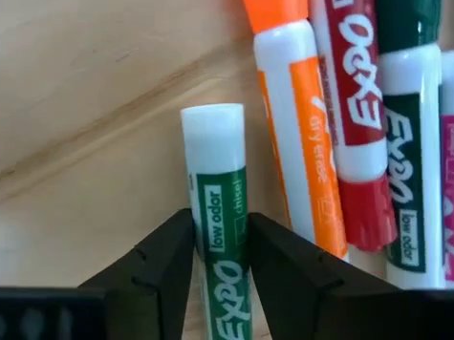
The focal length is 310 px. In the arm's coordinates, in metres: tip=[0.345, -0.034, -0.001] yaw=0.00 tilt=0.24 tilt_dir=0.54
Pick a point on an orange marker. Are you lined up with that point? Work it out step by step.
Orange marker: pixel (298, 139)
Going straight down, the gripper lands at: (216, 224)
Error right in the image ≈ 0.017 m
Error up in the image ≈ 0.032 m
Image right, in the arm's axes = (cos(yaw), sin(yaw)) = (cos(0.00), sin(0.00)) = (1.000, 0.000)
Image up, in the arm's axes = (-sin(yaw), cos(yaw)) = (0.000, 1.000)
Move = error right × image right + error up × image up = 0.017 × (1.000, 0.000) + 0.032 × (0.000, 1.000) = (0.017, 0.032) m
Target = tip + move = (0.345, -0.034) + (0.017, 0.032) = (0.362, -0.002) m
Distance to move = √(0.017² + 0.032²) = 0.036 m
Lined up (within 0.02 m)? 0.036 ≥ 0.02, so no
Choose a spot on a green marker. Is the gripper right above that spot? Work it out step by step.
Green marker: pixel (219, 225)
Going straight down, the gripper lands at: (216, 224)
Error right in the image ≈ -0.005 m
Error up in the image ≈ 0.007 m
Image right, in the arm's axes = (cos(yaw), sin(yaw)) = (cos(0.00), sin(0.00)) = (1.000, 0.000)
Image up, in the arm's axes = (-sin(yaw), cos(yaw)) = (0.000, 1.000)
Move = error right × image right + error up × image up = -0.005 × (1.000, 0.000) + 0.007 × (0.000, 1.000) = (-0.005, 0.007) m
Target = tip + move = (0.345, -0.034) + (-0.005, 0.007) = (0.340, -0.027) m
Distance to move = √((-0.005)² + 0.007²) = 0.009 m
Lined up (within 0.02 m)? 0.009 < 0.02, so yes
